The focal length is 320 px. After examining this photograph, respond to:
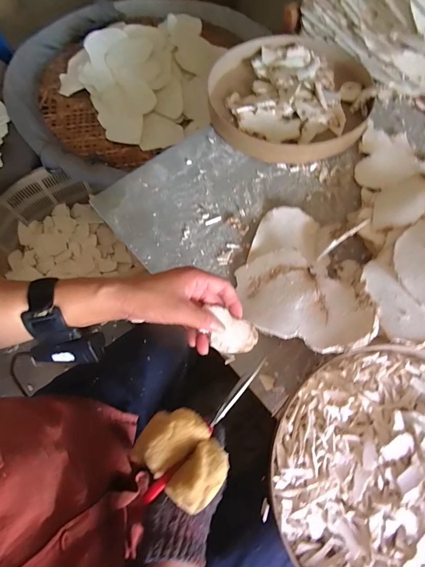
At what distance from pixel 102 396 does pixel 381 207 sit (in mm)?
511

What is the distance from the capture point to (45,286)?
32.0 centimetres

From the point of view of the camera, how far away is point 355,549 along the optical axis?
1.035 ft

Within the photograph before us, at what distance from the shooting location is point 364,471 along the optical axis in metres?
0.337

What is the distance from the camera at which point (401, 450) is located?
1.121ft

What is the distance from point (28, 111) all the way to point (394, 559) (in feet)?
4.585

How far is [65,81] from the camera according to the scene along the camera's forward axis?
1.095 meters

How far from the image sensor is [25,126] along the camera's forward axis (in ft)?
3.526

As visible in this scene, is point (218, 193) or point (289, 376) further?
point (218, 193)

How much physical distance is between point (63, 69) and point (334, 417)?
4.419 ft

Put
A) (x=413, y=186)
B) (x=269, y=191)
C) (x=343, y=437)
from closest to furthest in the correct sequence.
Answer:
1. (x=343, y=437)
2. (x=413, y=186)
3. (x=269, y=191)

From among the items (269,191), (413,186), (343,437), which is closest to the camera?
(343,437)

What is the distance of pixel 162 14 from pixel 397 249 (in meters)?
1.348

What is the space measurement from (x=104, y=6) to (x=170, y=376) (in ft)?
4.644

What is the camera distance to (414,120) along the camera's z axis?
0.588 meters

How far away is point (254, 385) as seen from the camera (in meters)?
0.416

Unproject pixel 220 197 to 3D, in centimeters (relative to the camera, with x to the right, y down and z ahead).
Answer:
(1.6, -14.4, 54.7)

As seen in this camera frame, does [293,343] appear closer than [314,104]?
Yes

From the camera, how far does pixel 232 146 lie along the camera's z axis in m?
0.590

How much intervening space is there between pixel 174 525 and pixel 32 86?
52.30 inches

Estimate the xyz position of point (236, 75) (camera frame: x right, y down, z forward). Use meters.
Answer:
(0.052, -0.416, 0.664)

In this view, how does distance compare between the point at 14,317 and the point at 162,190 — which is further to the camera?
the point at 162,190

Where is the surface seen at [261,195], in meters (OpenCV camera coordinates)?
(0.085, -0.146, 0.540)
